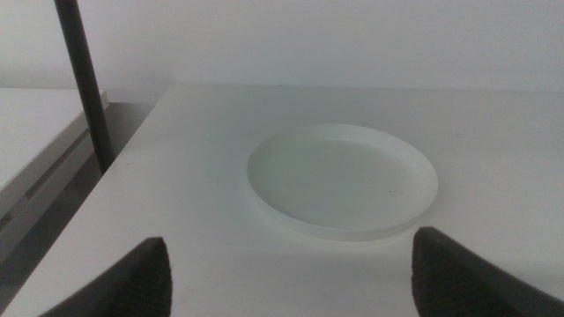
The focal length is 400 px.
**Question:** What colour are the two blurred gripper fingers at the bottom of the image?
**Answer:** Black or very dark grey

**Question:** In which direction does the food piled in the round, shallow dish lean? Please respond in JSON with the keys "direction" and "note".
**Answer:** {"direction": null, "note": "There is no food piled in the dish; it appears to be empty."}

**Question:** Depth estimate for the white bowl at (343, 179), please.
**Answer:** approx. 40.6 cm

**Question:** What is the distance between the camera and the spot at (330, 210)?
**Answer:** approx. 36.4 cm

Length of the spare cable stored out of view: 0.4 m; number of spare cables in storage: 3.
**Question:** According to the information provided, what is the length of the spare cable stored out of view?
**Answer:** 0.4 m

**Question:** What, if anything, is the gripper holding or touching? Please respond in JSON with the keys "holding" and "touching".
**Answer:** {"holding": null, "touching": null}

